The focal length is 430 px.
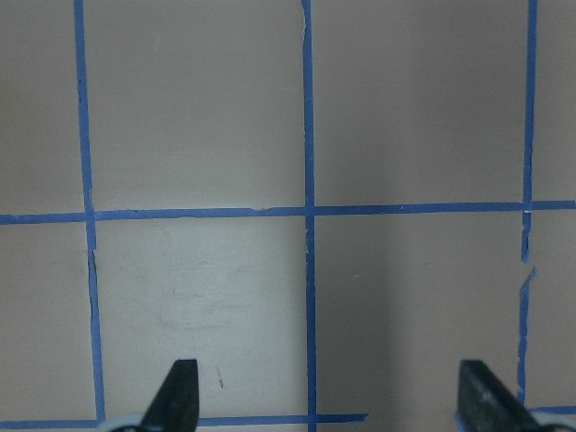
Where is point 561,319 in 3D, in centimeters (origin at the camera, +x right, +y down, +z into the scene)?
(31.1, 11.8, 48.3)

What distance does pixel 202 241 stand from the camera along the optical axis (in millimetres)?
472

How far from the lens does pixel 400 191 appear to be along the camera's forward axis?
46.9 centimetres

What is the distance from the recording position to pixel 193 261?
0.474 m

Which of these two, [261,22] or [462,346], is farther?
[462,346]

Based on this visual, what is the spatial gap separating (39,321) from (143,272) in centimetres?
13.0

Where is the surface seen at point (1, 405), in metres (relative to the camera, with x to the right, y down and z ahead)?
(-0.325, 0.215, 0.486)

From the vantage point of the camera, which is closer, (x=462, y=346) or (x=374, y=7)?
(x=374, y=7)

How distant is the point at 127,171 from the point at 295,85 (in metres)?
0.204

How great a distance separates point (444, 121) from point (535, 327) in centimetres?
25.5

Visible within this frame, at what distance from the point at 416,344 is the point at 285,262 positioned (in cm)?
17.6

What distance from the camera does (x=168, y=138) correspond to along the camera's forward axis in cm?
46.3

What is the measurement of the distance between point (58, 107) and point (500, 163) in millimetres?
481

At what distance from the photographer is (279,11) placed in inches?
17.81

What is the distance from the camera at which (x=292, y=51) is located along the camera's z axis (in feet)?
1.495

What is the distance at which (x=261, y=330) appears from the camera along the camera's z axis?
1.579 ft

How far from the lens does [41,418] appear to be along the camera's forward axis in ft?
1.600

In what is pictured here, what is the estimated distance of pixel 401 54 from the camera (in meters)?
0.457

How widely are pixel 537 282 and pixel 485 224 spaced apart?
9.0cm

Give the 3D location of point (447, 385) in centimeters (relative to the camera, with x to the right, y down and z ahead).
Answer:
(18.3, 19.4, 48.8)
